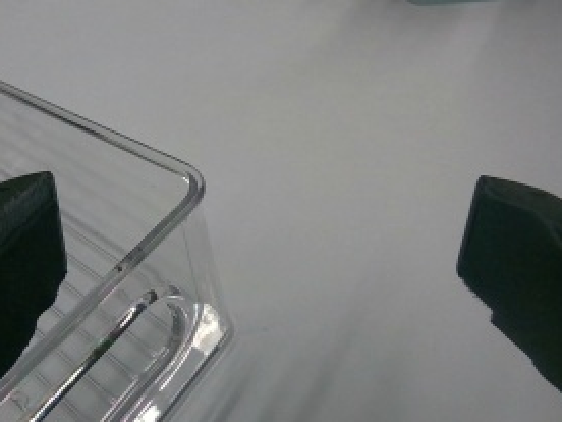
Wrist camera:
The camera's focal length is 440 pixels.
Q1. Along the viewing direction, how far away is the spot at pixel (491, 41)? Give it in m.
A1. ~0.275 m.

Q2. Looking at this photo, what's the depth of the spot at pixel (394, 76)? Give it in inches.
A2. ~10.1 in.

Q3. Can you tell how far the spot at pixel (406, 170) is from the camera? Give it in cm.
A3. ~20.8 cm.

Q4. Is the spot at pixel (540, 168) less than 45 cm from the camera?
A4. Yes.

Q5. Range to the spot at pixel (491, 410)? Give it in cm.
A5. ~13.9 cm.

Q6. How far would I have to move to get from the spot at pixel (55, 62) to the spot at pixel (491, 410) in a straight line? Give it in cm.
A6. ~32.2 cm.

